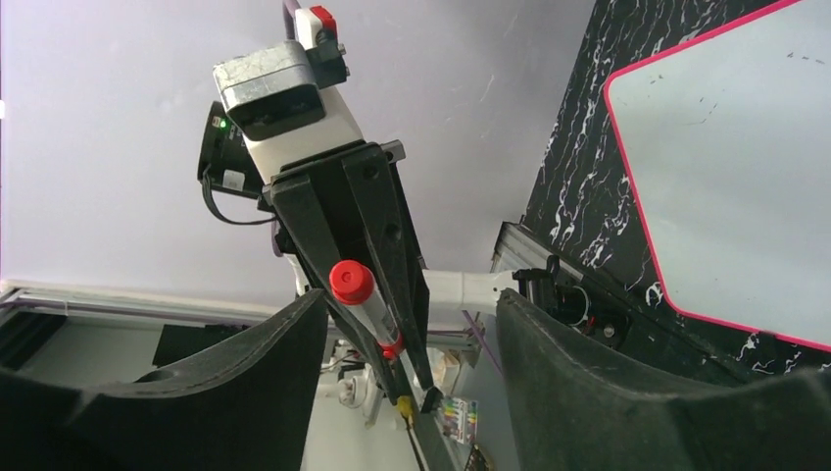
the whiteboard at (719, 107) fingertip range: 38.2 cm.
